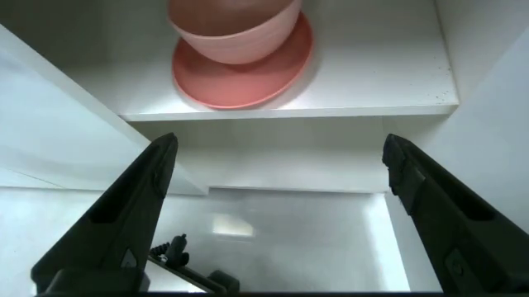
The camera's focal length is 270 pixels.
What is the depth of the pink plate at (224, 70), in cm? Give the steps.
Actual size: about 15.3 cm
Endpoints: (175, 81), (311, 52)
Size in pixels = sqrt((311 - 175)^2 + (81 - 52)^2) = 139 px
Distance = focal length * actual size / size in pixels = 270 * 15.3 / 139 = 29.7 cm
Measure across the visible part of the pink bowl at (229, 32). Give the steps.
Actual size: about 10.9 cm
Endpoints: (178, 32), (291, 32)
Size in pixels = 291 - 178 = 113 px
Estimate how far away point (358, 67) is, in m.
0.28
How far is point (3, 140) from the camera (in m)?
0.34
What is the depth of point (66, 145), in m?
0.35
